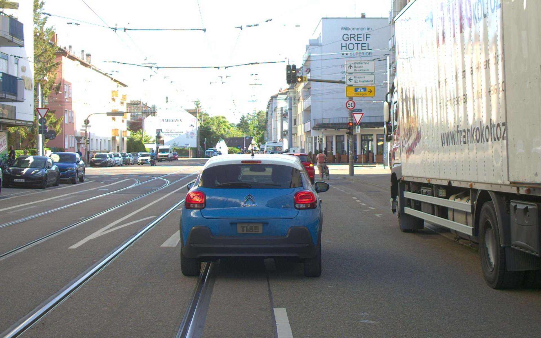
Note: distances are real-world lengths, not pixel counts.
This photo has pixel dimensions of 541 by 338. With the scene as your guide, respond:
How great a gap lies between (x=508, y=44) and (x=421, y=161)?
6.20m

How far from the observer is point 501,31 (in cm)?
1024

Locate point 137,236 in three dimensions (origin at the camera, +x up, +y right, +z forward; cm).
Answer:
(-127, -236, 1736)

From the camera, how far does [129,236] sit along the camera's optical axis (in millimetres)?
17198

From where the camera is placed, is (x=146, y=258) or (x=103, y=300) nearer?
(x=103, y=300)

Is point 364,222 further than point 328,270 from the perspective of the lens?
Yes

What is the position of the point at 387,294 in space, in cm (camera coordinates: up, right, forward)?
(-141, 130, 1063)

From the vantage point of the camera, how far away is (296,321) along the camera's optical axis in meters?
8.90

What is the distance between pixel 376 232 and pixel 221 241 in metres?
8.24

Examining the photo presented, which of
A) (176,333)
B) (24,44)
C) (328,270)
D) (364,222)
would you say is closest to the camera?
(176,333)

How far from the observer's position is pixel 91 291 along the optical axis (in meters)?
10.8

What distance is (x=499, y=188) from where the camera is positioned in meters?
10.4

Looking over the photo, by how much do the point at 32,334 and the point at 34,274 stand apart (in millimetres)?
3629

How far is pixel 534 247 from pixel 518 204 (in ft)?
3.77

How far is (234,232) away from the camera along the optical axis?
35.5 ft

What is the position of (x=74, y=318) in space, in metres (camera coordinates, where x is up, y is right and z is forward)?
(-1.42, -1.82, 9.03)

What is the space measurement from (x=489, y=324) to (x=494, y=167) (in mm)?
2272

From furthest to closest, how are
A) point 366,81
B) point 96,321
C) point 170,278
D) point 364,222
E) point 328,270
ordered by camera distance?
point 366,81 → point 364,222 → point 328,270 → point 170,278 → point 96,321

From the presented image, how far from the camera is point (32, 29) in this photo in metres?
48.5

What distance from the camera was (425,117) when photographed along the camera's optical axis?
49.8 ft

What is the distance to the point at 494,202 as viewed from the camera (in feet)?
37.3

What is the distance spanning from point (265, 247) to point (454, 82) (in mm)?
3823

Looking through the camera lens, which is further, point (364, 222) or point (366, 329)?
point (364, 222)
